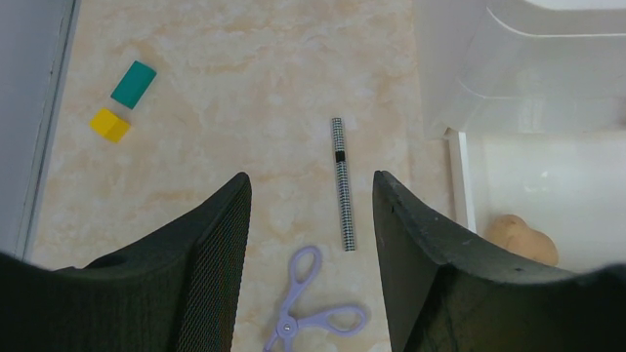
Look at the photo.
Measured at the fingertips, my distance to the scissors seen at [288, 324] is twenty-six centimetres.
